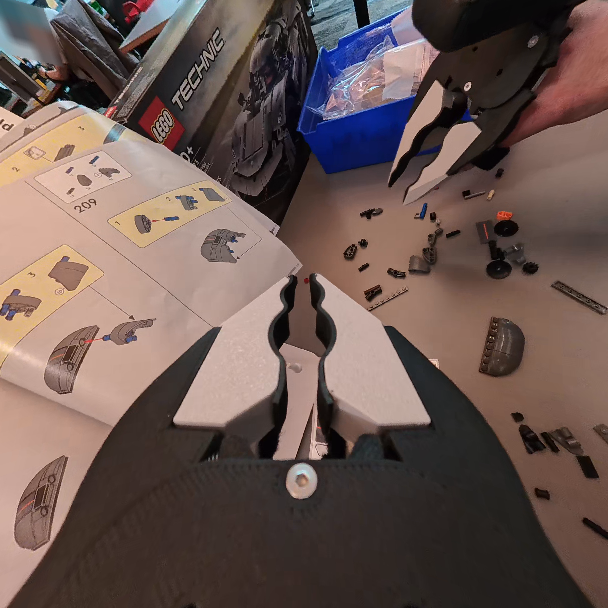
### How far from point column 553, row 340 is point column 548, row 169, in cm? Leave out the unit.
22.4

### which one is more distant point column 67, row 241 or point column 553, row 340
point column 553, row 340

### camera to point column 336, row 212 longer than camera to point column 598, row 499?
yes

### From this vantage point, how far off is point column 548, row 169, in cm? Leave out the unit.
32.3

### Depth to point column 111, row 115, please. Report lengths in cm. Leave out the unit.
27.8

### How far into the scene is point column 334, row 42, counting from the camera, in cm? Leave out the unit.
197.6

